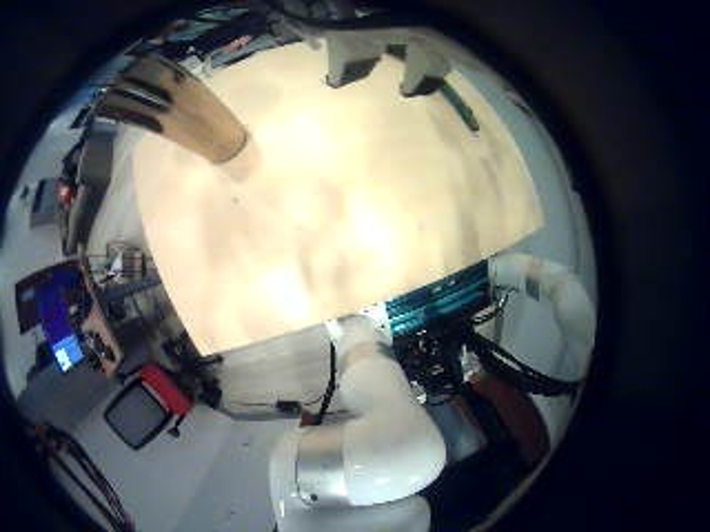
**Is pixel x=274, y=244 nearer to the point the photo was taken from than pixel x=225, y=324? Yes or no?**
yes

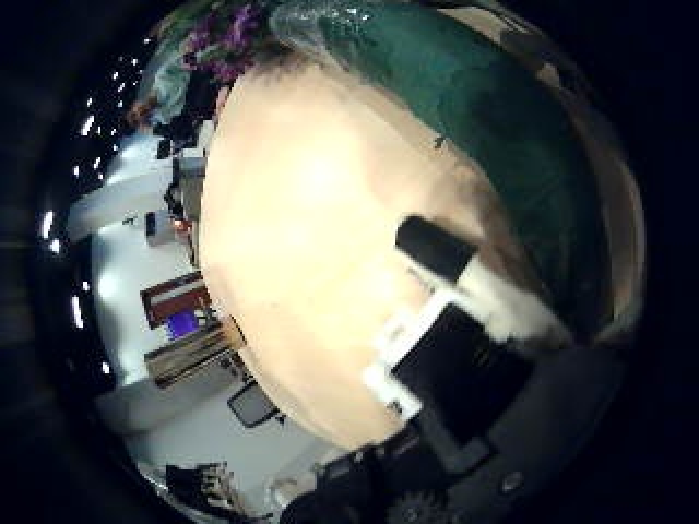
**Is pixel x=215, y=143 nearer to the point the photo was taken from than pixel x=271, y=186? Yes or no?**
no

